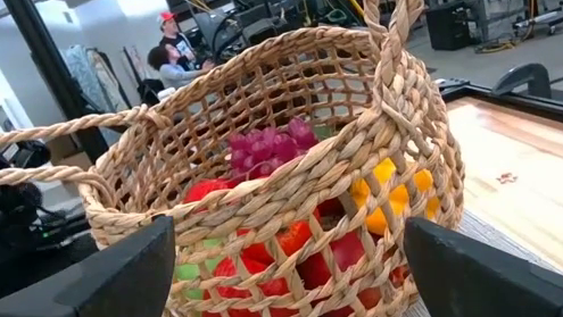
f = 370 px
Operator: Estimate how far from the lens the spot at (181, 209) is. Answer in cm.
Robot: The camera is 16.2cm from the spot at (181, 209).
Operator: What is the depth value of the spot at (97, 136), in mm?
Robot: Estimated at 718mm.
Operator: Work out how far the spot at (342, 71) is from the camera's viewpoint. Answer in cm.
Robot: Estimated at 41.6cm.
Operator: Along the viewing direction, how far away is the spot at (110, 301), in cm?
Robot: Estimated at 6.7cm.
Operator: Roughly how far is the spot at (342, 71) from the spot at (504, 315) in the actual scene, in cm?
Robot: It comes to 36.9cm.
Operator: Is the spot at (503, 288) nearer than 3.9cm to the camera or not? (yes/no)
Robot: no
